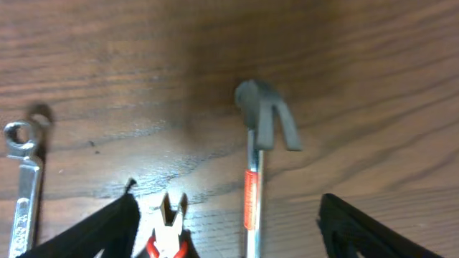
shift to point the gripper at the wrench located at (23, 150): 0.12 metres left / 0.00 metres up.
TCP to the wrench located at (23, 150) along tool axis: 0.05 metres.
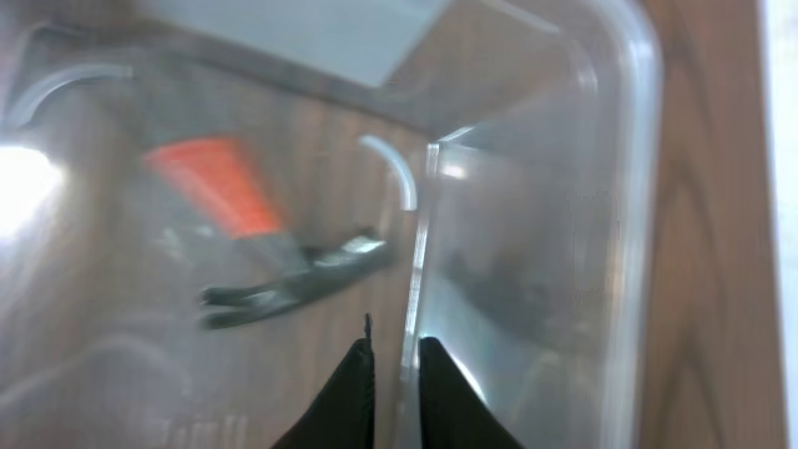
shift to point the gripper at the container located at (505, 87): 0.06 metres right / 0.05 metres up.
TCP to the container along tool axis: 0.15 metres.
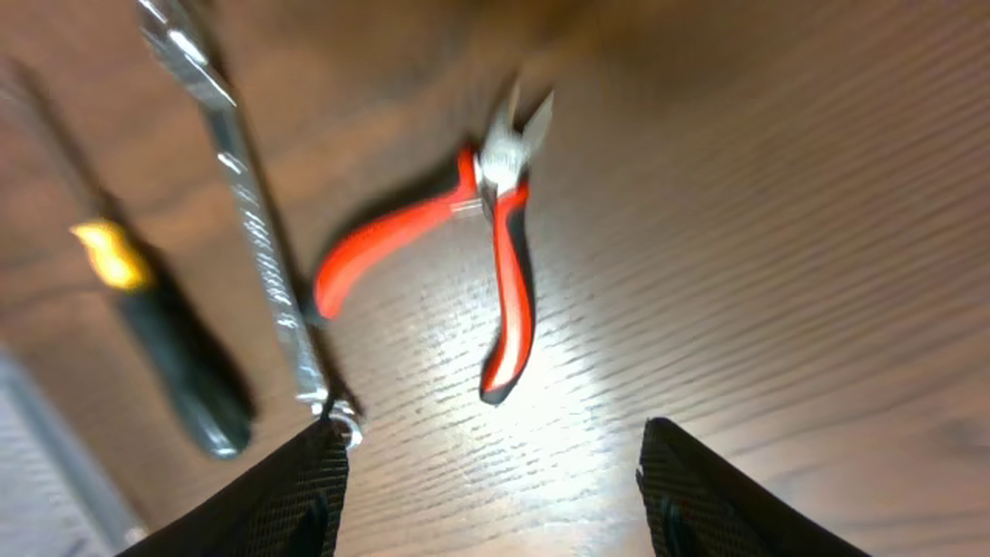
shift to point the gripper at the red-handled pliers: 0.00 metres left / 0.03 metres up.
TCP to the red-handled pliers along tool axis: 0.09 metres.
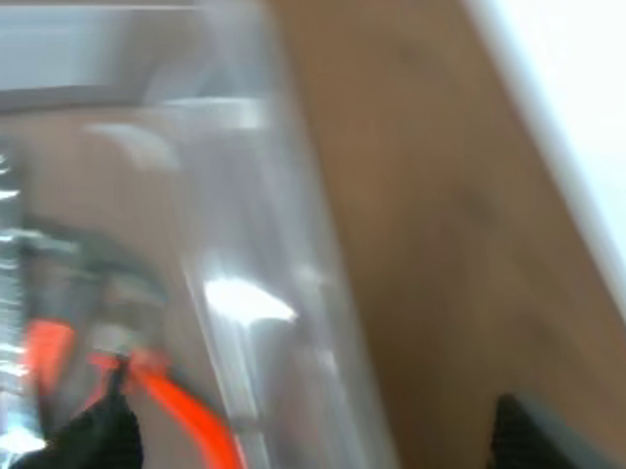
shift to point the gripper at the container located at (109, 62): 0.09 metres left / 0.02 metres up.
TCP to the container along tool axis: 0.21 metres.
